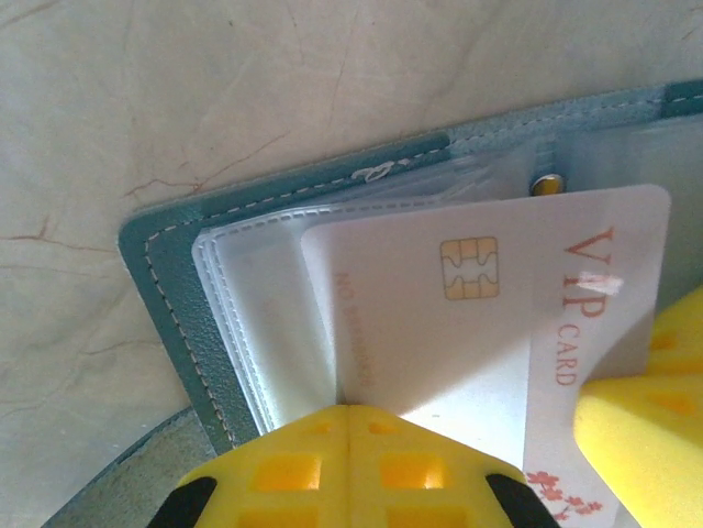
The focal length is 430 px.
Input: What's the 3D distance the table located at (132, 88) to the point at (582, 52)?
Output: 8.0 centimeters
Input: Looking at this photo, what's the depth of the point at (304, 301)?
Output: 7.8 centimeters
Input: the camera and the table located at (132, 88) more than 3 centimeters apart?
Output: yes
